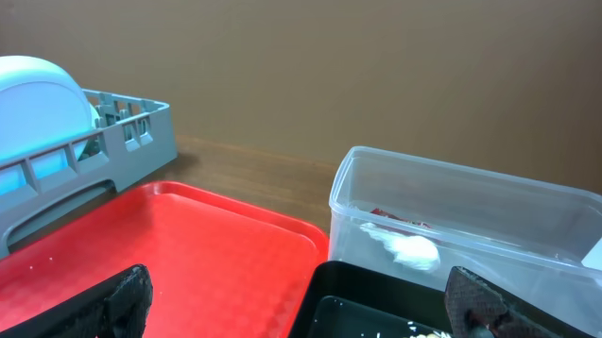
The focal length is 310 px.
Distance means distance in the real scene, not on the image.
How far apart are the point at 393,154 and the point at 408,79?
0.183 m

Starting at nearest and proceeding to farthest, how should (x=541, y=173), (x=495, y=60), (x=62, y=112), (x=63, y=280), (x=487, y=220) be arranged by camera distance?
1. (x=63, y=280)
2. (x=62, y=112)
3. (x=487, y=220)
4. (x=495, y=60)
5. (x=541, y=173)

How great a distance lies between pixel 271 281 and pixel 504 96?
0.475 metres

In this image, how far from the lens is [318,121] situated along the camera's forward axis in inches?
23.99

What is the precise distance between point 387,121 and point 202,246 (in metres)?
0.393

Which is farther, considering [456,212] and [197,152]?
[197,152]

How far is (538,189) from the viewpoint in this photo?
38.6 cm

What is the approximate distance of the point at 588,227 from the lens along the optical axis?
0.370 meters

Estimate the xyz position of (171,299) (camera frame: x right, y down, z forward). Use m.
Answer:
(-0.128, 0.129, 0.300)

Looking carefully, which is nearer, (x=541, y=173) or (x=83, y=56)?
(x=541, y=173)

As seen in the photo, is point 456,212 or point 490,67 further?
point 490,67

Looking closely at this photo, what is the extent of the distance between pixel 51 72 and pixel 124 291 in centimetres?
35.5

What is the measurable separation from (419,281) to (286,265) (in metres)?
0.145

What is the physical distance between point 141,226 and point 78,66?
541mm

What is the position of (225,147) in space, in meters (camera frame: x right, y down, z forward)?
(-0.161, -0.045, 0.651)

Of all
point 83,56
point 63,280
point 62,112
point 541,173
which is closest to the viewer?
point 63,280

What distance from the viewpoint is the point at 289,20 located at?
1.783 ft

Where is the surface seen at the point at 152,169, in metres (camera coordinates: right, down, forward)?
(-0.255, 0.001, 0.523)

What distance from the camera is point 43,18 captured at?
0.674m

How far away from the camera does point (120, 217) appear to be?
405mm

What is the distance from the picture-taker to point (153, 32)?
62.2 cm

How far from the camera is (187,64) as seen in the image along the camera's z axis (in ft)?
2.069

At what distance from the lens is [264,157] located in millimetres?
630
